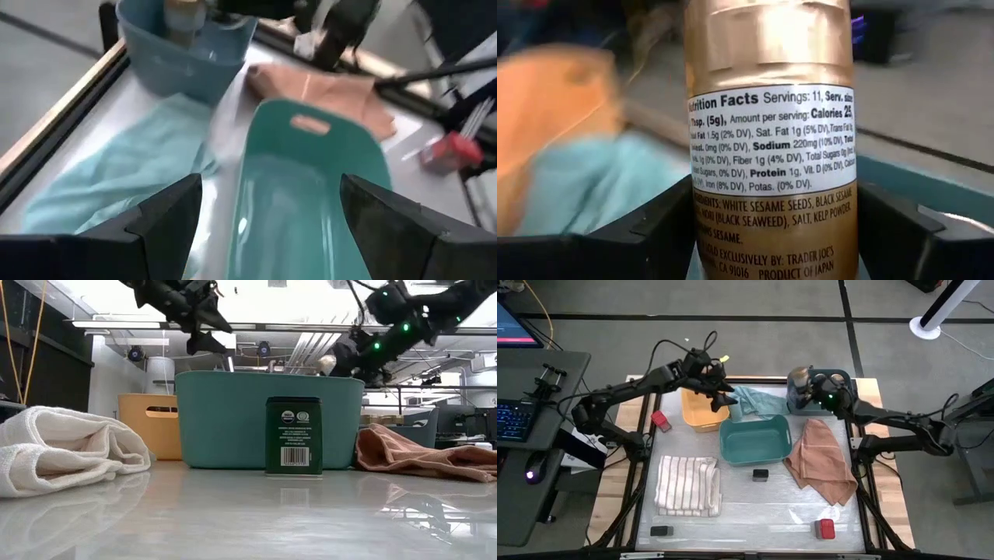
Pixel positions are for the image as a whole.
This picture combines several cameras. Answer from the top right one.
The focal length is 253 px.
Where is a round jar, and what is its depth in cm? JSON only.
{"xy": [769, 140], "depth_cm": 7.0}
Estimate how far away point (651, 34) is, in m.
3.201
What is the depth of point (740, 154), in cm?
7.1
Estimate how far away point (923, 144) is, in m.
1.593
